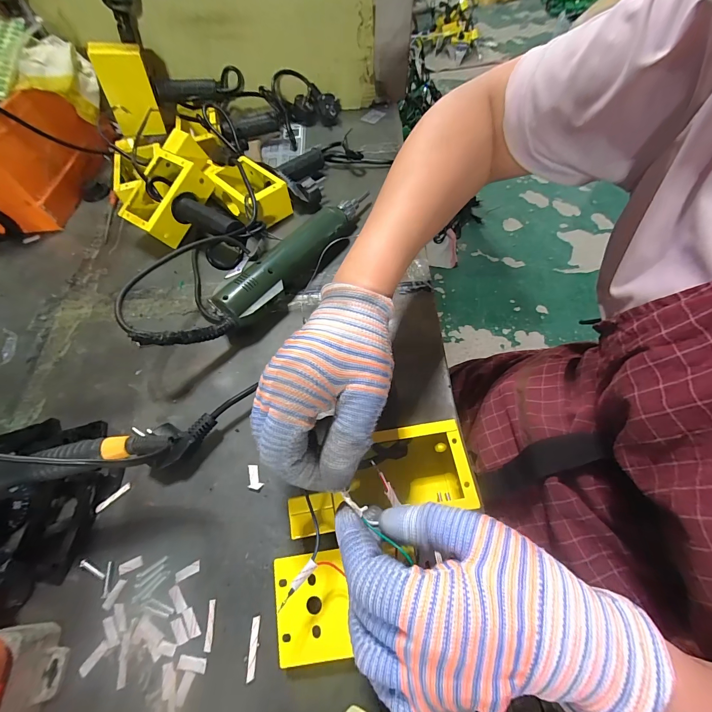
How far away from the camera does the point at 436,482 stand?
26.6cm

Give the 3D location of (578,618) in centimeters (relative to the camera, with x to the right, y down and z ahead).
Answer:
(9.6, 11.3, 14.2)

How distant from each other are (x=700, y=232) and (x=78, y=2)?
2.495 ft

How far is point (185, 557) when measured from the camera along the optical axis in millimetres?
249

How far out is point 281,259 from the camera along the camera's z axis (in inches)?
13.70

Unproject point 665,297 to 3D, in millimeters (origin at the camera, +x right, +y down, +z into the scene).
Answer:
(188, -36, 199)

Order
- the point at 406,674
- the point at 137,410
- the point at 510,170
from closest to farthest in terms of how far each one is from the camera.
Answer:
the point at 406,674 < the point at 510,170 < the point at 137,410

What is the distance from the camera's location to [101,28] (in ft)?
1.56

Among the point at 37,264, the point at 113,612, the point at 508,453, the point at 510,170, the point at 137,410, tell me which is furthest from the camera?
the point at 37,264

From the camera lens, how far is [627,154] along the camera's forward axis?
0.22 meters

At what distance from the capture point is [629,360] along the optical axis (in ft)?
0.72

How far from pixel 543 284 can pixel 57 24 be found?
1496mm

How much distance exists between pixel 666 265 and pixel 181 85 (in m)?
0.65

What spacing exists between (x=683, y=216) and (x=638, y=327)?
0.225 ft

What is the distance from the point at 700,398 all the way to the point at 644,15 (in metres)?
0.21

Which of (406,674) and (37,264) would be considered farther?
(37,264)

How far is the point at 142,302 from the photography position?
379mm

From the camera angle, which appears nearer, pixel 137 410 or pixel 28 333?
pixel 137 410

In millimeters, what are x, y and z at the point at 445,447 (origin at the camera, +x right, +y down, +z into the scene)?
(75, 77, 276)

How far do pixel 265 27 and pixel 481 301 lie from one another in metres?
1.08

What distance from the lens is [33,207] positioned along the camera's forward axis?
42.6cm

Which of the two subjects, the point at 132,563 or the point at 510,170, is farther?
the point at 510,170

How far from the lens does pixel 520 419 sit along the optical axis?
1.102ft
